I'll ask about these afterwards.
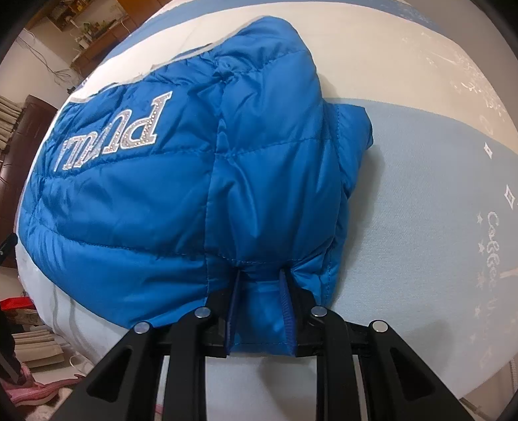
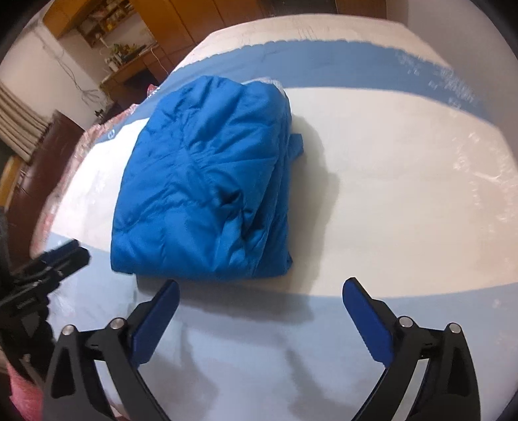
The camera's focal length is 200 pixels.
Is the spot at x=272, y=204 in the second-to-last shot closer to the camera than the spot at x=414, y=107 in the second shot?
yes

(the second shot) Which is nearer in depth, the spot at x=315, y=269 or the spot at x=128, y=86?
spot at x=315, y=269

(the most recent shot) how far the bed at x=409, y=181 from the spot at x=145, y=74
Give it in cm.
280.6

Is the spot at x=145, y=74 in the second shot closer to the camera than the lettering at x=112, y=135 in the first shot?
no

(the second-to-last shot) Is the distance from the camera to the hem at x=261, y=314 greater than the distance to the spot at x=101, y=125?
no

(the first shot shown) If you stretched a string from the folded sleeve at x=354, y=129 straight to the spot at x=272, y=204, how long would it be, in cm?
7.3

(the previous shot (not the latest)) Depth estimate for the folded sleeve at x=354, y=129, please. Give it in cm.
11.0

